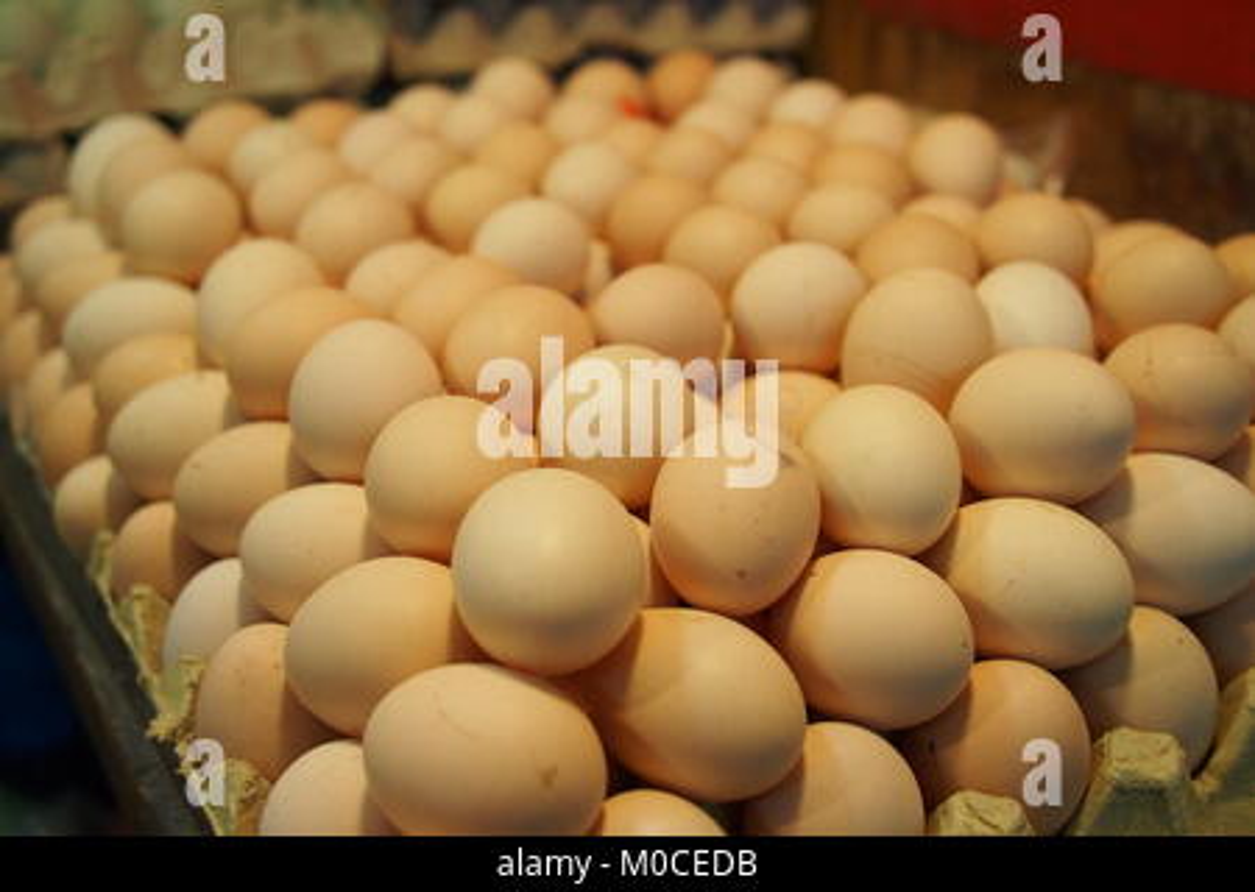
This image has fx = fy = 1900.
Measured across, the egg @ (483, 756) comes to 38 mm.
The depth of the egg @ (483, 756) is 423 mm.
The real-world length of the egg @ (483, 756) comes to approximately 55 mm.
